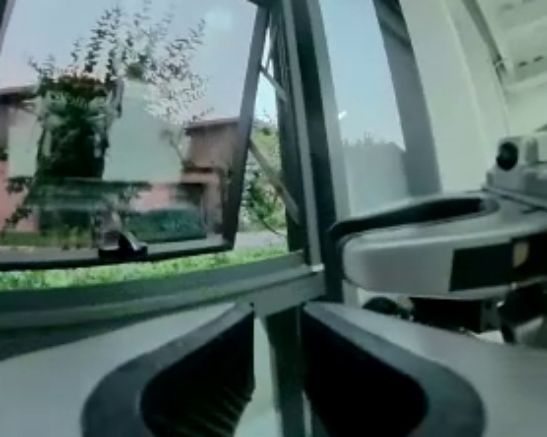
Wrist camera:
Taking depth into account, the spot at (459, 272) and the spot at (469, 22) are 275.8 cm apart.
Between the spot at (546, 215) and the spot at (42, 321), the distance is 52.8 cm.
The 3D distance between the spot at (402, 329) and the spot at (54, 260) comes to 76.2 cm.
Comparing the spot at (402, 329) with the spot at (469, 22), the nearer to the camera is the spot at (402, 329).
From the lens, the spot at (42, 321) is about 35.5 cm away.
